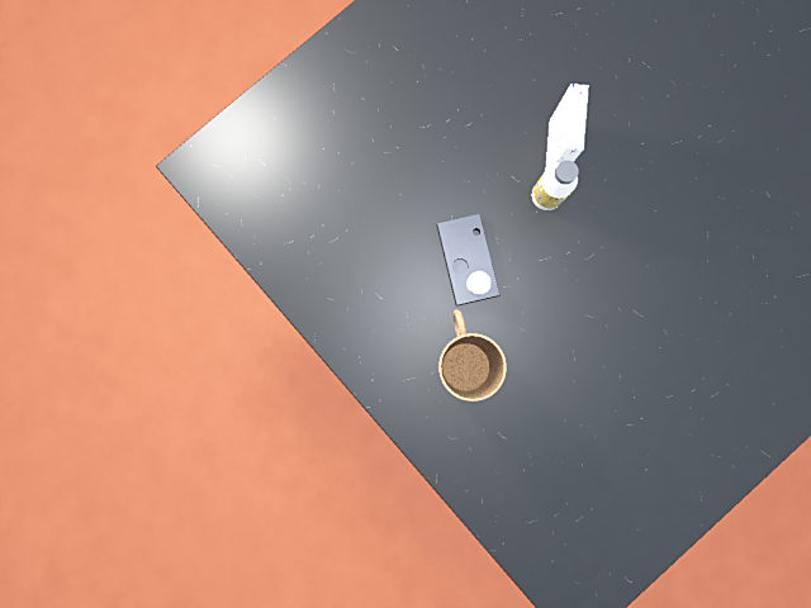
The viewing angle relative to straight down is 5 deg.
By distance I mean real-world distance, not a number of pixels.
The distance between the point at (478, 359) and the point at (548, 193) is 26.3 cm.
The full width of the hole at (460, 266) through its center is 2.4 cm.
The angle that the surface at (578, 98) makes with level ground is 0 deg.
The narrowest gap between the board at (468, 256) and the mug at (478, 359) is 2.3 cm.
